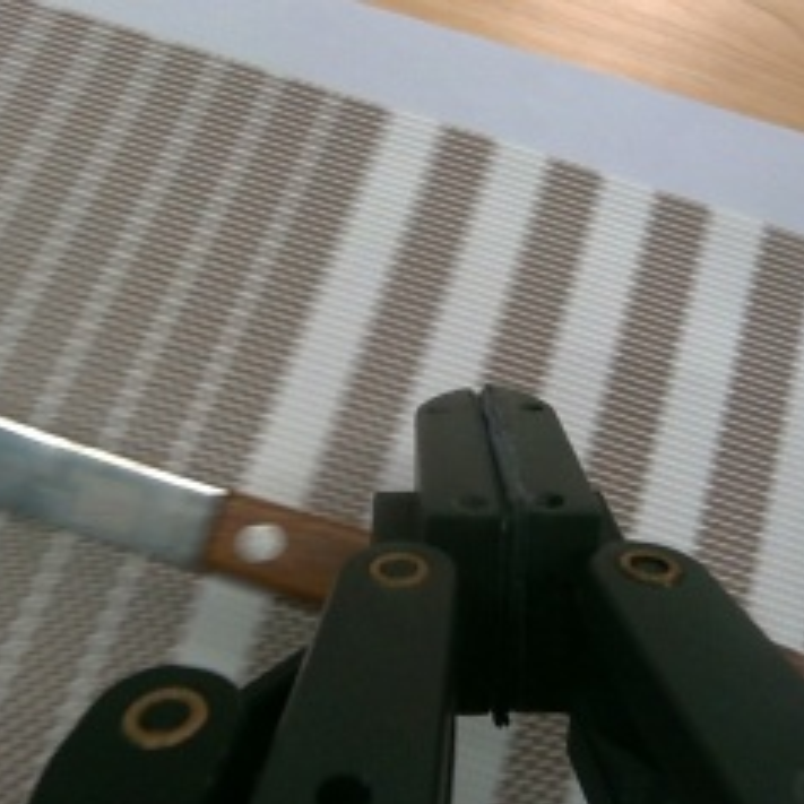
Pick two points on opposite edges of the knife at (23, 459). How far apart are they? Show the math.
Actual size ≈ 1.5 cm
Edges: (7, 513), (33, 429)
Size in the image = √((33 − 7)² + (513 − 429)²) = 88 px
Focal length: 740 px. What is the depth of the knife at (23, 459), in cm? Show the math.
Distance from the camera = focal length × actual size ÷ size in the image = 740 × 1.5 ÷ 88 = 12.6 cm
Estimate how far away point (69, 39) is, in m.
0.154
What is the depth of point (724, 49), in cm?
17.2
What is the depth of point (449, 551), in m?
0.079
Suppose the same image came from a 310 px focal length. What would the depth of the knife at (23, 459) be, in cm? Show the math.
Distance from the camera = focal length × actual size ÷ size in the image = 310 × 1.5 ÷ 88 = 5.3 cm
